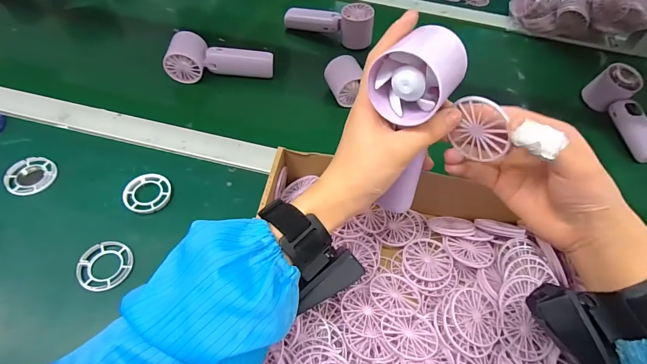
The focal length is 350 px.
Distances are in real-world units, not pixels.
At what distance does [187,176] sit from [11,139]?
0.242 m

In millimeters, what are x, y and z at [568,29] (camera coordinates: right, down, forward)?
(441, -276, 636)

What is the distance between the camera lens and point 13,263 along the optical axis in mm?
384

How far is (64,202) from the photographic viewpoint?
1.380 feet

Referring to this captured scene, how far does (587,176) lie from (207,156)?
1.281ft

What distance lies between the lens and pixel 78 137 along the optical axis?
0.460m

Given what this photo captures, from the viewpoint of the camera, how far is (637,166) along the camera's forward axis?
0.539m

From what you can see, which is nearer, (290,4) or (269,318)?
(269,318)

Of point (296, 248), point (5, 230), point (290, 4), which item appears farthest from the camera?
point (290, 4)

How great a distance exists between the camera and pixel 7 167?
429 millimetres

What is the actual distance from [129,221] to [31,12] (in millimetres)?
595

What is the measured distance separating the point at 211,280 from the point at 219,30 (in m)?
0.803

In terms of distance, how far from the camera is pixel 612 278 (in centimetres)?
25.0

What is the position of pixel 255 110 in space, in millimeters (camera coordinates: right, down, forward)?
(-119, -126, 620)

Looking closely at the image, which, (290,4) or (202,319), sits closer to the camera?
(202,319)

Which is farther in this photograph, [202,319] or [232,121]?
[232,121]

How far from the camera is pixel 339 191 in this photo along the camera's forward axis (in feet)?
0.867

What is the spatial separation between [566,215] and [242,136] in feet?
1.653

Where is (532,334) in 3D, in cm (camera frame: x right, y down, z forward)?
(19.1, 13.9, 32.1)

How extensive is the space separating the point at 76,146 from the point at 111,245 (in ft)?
0.528

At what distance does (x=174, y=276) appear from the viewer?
236 millimetres

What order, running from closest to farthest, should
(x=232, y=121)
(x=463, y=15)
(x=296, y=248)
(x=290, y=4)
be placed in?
(x=296, y=248) → (x=232, y=121) → (x=463, y=15) → (x=290, y=4)

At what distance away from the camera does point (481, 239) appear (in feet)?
1.255
